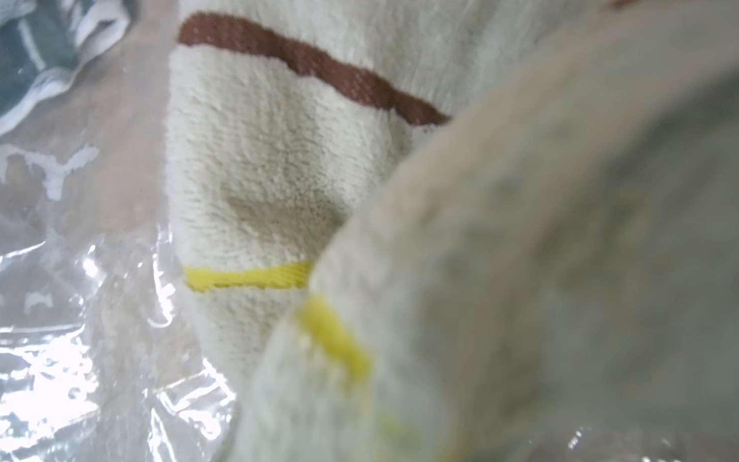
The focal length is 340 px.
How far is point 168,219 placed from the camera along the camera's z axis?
114 mm

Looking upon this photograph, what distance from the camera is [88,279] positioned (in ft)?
0.385

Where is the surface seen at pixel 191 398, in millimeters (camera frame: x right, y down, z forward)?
(-64, 55, 116)

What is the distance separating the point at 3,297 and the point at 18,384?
1.30 inches

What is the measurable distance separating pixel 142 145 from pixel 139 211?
0.023 m

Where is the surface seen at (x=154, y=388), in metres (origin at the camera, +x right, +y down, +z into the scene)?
(-0.079, 0.054, 0.117)

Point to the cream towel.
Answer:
(291, 150)

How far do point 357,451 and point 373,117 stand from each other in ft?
0.268

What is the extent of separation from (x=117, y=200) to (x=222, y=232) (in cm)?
5.0

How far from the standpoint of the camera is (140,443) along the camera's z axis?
0.118 meters

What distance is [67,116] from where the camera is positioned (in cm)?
11.5

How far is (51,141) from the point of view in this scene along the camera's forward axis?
116 mm

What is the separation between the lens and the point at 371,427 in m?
0.077

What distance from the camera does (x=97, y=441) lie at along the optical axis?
0.390 ft

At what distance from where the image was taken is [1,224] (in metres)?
0.119
